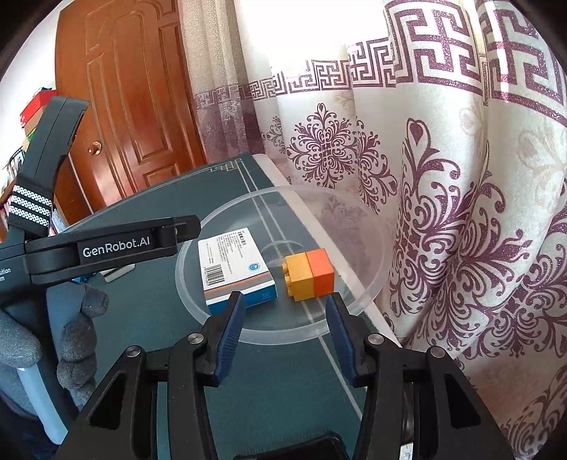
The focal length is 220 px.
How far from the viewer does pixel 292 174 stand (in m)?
0.350

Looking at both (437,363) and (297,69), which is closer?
(437,363)

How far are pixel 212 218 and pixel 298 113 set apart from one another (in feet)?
0.632

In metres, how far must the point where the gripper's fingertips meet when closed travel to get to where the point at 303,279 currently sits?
0.054

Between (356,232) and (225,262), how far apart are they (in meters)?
0.152

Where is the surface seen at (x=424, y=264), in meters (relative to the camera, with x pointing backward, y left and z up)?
(-0.116, -0.088, -0.015)

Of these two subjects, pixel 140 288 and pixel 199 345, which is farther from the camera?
pixel 140 288

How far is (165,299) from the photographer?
22.2 cm

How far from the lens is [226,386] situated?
14.3 centimetres

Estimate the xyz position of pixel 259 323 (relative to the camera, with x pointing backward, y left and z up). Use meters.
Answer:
(-0.188, 0.023, -0.076)

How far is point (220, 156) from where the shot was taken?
0.605 meters

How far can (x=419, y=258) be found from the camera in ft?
0.388

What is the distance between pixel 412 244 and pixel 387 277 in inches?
2.19

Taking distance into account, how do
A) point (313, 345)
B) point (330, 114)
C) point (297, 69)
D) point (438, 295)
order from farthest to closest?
point (330, 114) → point (297, 69) → point (313, 345) → point (438, 295)

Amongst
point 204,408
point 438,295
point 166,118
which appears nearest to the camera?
point 204,408

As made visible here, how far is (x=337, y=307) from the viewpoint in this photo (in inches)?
3.95

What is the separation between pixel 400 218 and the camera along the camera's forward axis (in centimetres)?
13.4

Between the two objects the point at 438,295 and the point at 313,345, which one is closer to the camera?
the point at 438,295

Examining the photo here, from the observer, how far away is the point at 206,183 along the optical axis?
459mm

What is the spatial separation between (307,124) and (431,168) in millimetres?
239

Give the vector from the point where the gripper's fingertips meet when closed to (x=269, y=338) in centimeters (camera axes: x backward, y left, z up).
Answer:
(-1.1, 1.2, -3.2)

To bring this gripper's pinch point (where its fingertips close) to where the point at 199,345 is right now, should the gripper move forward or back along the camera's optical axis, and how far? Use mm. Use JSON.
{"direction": "back", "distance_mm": 57}

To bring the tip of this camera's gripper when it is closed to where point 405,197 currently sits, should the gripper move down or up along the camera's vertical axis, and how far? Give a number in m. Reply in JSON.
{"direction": "up", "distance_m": 0.063}

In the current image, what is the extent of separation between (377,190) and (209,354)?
0.218 m

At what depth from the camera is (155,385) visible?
6.1 cm

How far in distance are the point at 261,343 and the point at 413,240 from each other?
12.2 cm

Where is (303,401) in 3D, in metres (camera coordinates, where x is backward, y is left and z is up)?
(-0.129, -0.014, -0.120)
